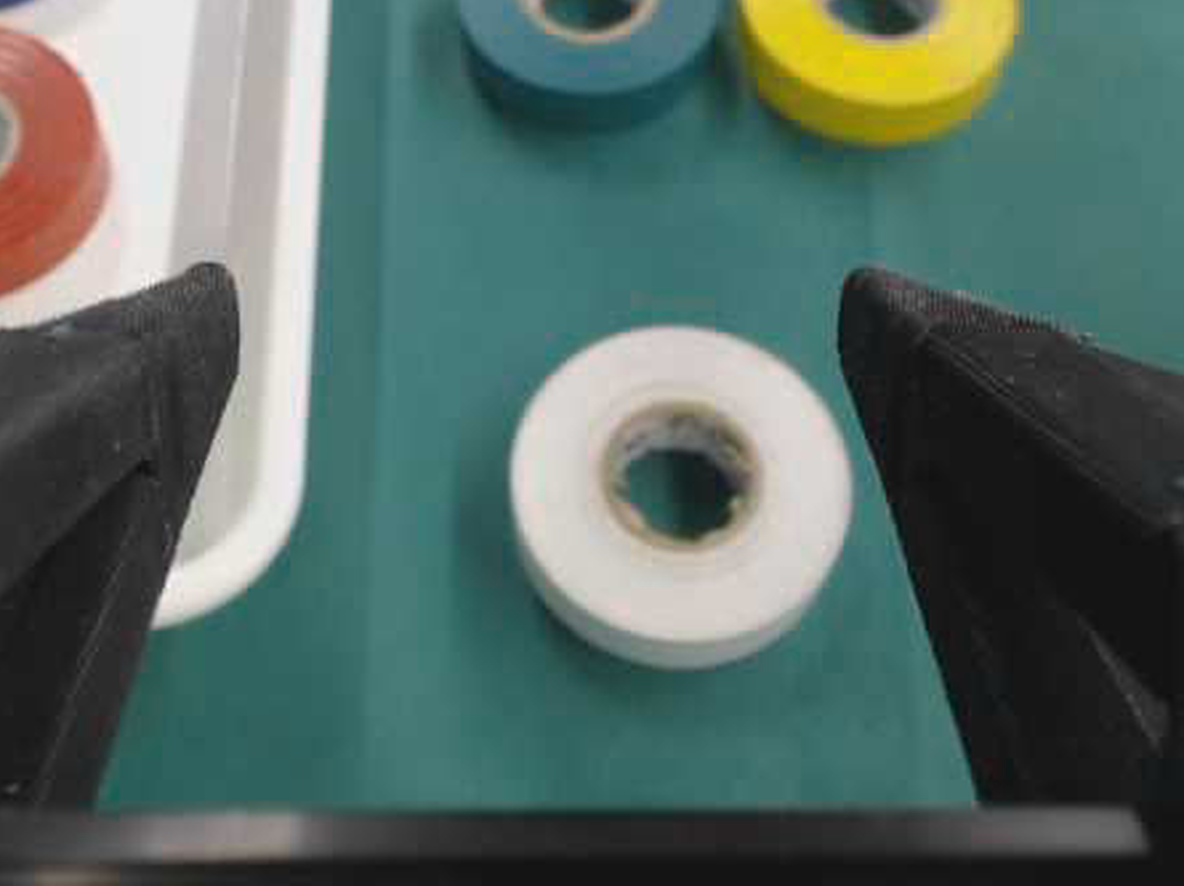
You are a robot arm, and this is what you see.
farthest of the yellow roll seen at column 855, row 86 and the white roll seen at column 661, row 599: The yellow roll
the yellow roll seen at column 855, row 86 to the white roll seen at column 661, row 599 straight line: 15 cm
breadth of the white roll seen at column 661, row 599: 8 cm
